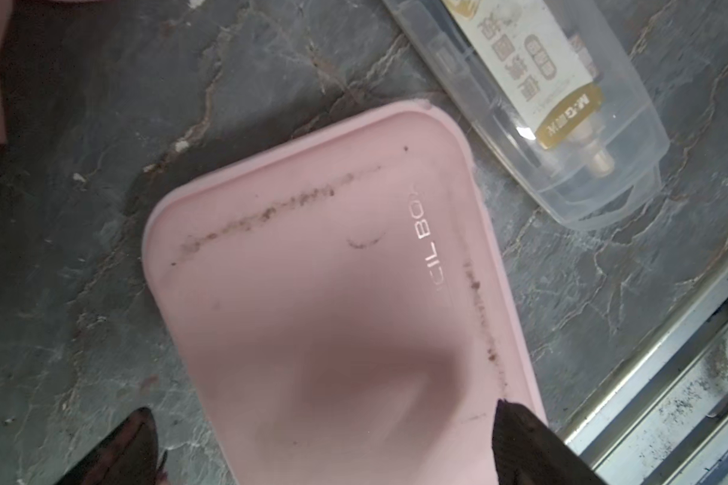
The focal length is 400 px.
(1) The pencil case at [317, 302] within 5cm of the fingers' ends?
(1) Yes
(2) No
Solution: (1)
